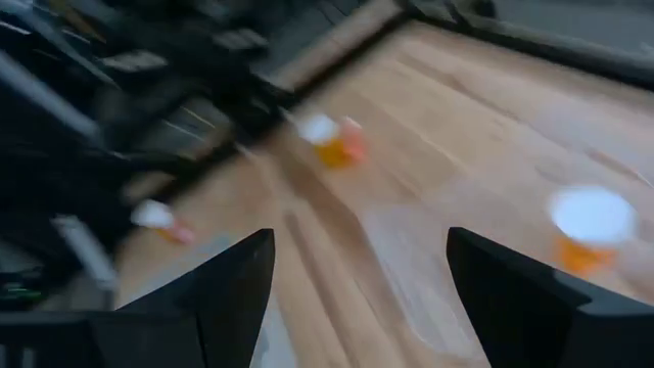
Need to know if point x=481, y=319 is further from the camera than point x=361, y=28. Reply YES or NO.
NO
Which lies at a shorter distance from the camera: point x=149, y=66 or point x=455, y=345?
Point x=455, y=345
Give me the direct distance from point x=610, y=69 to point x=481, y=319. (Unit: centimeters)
42.4 centimeters
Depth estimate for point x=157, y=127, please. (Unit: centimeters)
85.5 centimeters
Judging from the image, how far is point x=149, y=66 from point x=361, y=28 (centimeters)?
48.4 centimeters
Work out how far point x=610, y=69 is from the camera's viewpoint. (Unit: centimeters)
36.7 centimeters
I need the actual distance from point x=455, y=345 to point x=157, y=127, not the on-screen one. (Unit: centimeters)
85.2 centimeters
